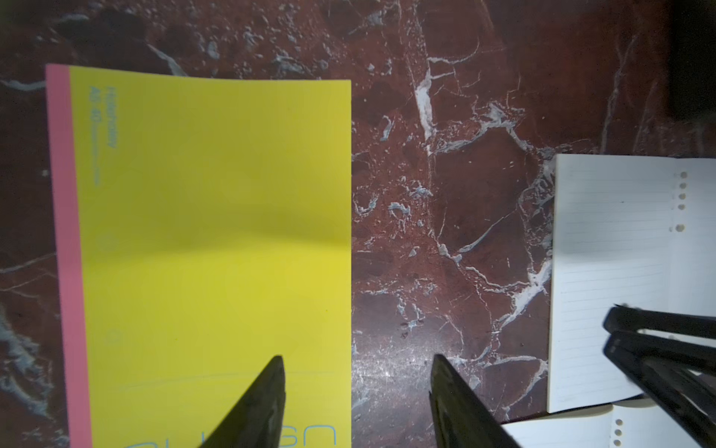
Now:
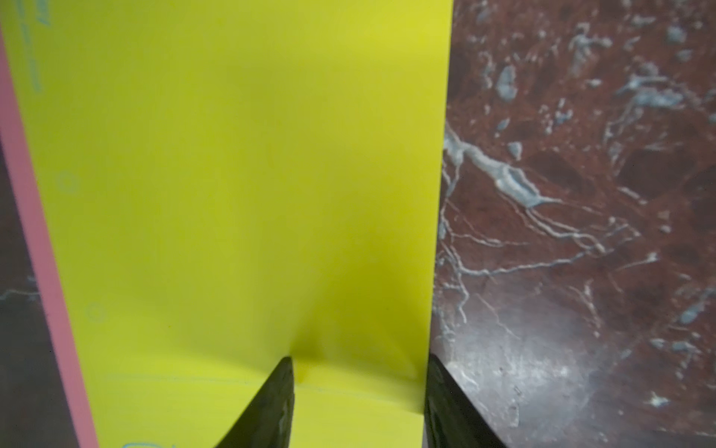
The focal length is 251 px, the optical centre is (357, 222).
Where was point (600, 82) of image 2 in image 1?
[262, 55]
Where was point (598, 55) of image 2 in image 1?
[258, 42]
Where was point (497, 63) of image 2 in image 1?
[206, 39]
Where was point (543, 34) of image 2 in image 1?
[228, 28]
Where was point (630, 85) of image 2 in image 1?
[277, 59]
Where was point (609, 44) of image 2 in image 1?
[262, 38]
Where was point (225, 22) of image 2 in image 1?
out of view
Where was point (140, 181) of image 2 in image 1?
out of view
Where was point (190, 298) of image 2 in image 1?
out of view
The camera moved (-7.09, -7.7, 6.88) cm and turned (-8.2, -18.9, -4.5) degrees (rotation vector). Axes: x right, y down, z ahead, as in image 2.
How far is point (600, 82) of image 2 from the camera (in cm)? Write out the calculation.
In image 1: (262, 55)
Lens distortion: small, but non-square pixels can throw off triangulation
Estimated depth ~ 7.4 cm
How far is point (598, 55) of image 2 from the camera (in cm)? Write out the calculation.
In image 1: (258, 42)
Lens distortion: small, but non-square pixels can throw off triangulation
Estimated depth ~ 7.3 cm
